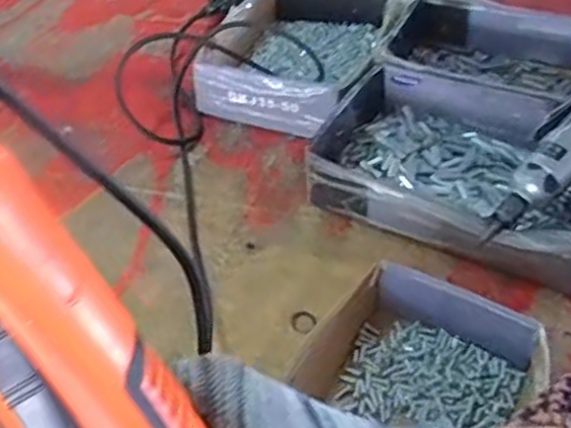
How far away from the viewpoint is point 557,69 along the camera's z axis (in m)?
0.83

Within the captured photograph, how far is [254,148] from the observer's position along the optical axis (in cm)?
74.8

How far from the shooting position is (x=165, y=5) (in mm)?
1017

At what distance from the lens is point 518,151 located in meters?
0.71

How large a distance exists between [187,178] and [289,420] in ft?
1.67

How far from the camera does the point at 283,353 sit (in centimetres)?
56.5

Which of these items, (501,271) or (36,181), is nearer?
(501,271)

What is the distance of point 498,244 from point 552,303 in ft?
0.20

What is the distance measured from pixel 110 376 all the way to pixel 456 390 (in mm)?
377

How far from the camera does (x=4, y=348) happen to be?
173 millimetres

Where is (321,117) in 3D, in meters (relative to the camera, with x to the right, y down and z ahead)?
(0.037, -0.101, 0.732)

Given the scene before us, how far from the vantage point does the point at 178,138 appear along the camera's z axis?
2.496 ft

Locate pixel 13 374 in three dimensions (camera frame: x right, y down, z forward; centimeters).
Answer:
(-6.5, 3.7, 17.4)

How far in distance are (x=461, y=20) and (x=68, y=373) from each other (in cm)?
77.8

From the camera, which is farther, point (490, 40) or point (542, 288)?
point (490, 40)

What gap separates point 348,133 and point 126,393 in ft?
1.78

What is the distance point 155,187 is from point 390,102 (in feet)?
0.88

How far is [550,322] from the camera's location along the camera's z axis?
1.871 feet

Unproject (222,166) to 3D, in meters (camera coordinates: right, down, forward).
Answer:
(-0.066, -0.051, 0.727)

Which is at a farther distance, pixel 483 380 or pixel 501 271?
pixel 501 271

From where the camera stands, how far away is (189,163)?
0.73m

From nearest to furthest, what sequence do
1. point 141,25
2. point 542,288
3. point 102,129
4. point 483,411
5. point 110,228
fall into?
point 483,411
point 542,288
point 110,228
point 102,129
point 141,25

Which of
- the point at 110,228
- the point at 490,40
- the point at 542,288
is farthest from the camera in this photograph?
the point at 490,40
